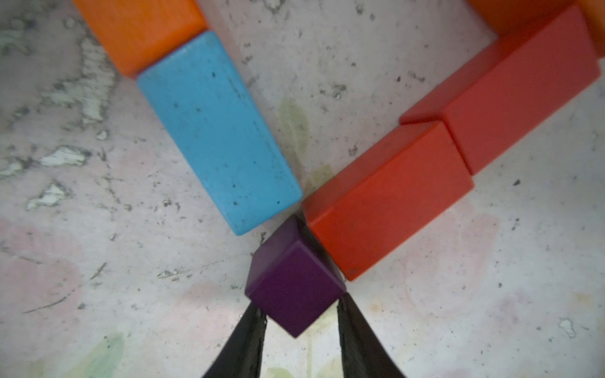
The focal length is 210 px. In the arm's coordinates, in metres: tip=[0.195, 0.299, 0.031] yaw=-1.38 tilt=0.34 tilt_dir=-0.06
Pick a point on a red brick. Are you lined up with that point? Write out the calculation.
Red brick: pixel (386, 203)
Where the gripper would land: (300, 307)
Offset right in the picture ~ 0.030 m
Offset up in the picture ~ 0.047 m
Picture right, in the arm's axes = (cos(yaw), sin(yaw)) = (cos(-1.38), sin(-1.38)) = (0.190, -0.982)
Picture up, in the arm's axes = (-sin(yaw), cos(yaw)) = (0.982, 0.190)
Move = offset right * picture right + offset up * picture up = 0.030 * (0.190, -0.982) + 0.047 * (0.982, 0.190) = (0.052, -0.021) m
Target = tip + move = (0.195, 0.299) + (0.052, -0.021) = (0.247, 0.278) m
Length of the move = sqrt(0.052**2 + (-0.021)**2) = 0.056 m
Lined up (within 0.02 m)? 0.056 >= 0.02, so no
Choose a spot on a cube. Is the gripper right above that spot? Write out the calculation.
Cube: pixel (294, 281)
Where the gripper would land: (300, 307)
Offset right in the picture ~ -0.004 m
Offset up in the picture ~ 0.018 m
Picture right, in the arm's axes = (cos(yaw), sin(yaw)) = (cos(-1.38), sin(-1.38)) = (0.190, -0.982)
Picture up, in the arm's axes = (-sin(yaw), cos(yaw)) = (0.982, 0.190)
Move = offset right * picture right + offset up * picture up = -0.004 * (0.190, -0.982) + 0.018 * (0.982, 0.190) = (0.017, 0.007) m
Target = tip + move = (0.195, 0.299) + (0.017, 0.007) = (0.212, 0.306) m
Length of the move = sqrt(0.017**2 + 0.007**2) = 0.018 m
Lined up (within 0.02 m)? 0.018 < 0.02, so yes
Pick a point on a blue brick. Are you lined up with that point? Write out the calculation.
Blue brick: pixel (216, 131)
Where the gripper would land: (300, 307)
Offset right in the picture ~ -0.029 m
Offset up in the picture ~ 0.070 m
Picture right, in the arm's axes = (cos(yaw), sin(yaw)) = (cos(-1.38), sin(-1.38)) = (0.190, -0.982)
Picture up, in the arm's axes = (-sin(yaw), cos(yaw)) = (0.982, 0.190)
Move = offset right * picture right + offset up * picture up = -0.029 * (0.190, -0.982) + 0.070 * (0.982, 0.190) = (0.063, 0.042) m
Target = tip + move = (0.195, 0.299) + (0.063, 0.042) = (0.258, 0.341) m
Length of the move = sqrt(0.063**2 + 0.042**2) = 0.076 m
Lined up (within 0.02 m)? 0.076 >= 0.02, so no
